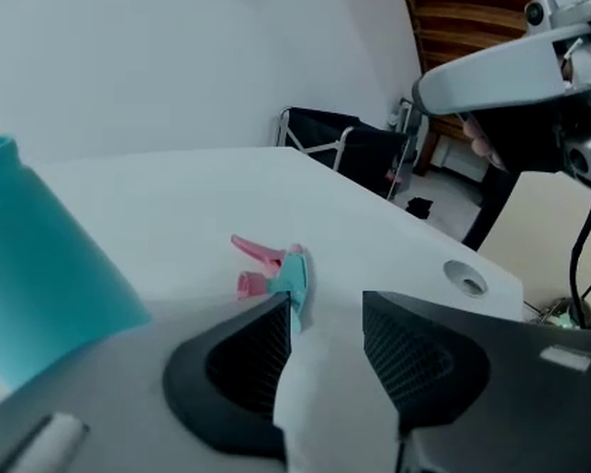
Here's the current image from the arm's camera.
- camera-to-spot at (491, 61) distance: 0.051 meters
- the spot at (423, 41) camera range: 1.317 meters
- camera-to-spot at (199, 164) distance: 0.377 meters
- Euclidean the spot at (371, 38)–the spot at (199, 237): 1.839 meters
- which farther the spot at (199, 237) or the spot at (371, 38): the spot at (371, 38)
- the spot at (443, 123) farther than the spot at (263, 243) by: 2.032 meters
